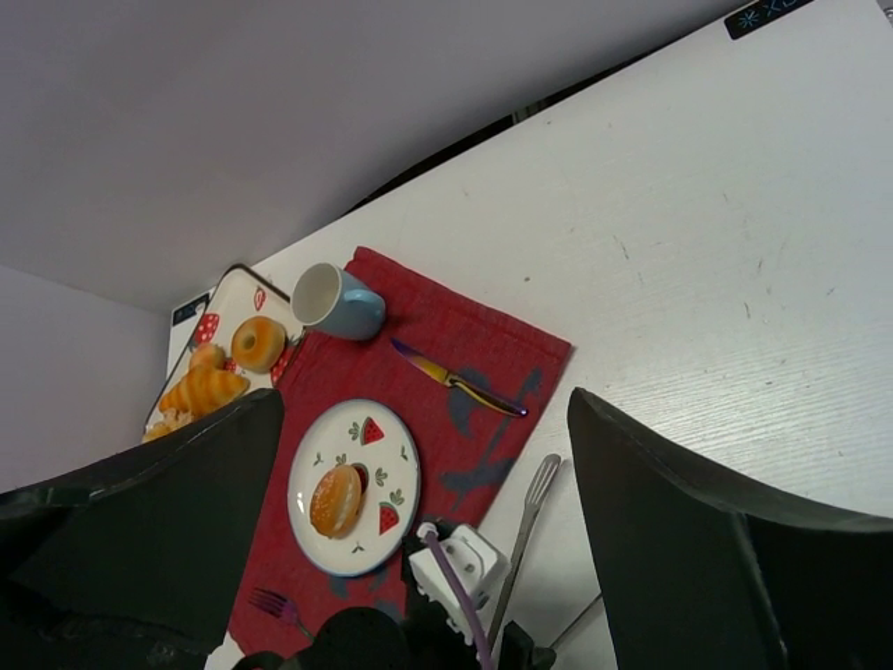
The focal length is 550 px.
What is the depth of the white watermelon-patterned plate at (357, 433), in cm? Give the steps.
Real size ≈ 20.6 cm
Opposite edges: (353, 401), (353, 575)
Size in the image = 575 - 401 = 174 px
Distance = focal length * real size / size in the image = 550 * 20.6 / 174 = 65.1 cm
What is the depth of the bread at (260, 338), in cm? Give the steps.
Real size ≈ 8.3 cm
Opposite edges: (245, 369), (270, 319)
Size in the image = sqrt((270 - 245)^2 + (369 - 319)^2) = 56 px
Distance = focal length * real size / size in the image = 550 * 8.3 / 56 = 81.5 cm
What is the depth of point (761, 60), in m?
0.545
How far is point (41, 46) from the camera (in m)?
0.568
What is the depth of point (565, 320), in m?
0.585
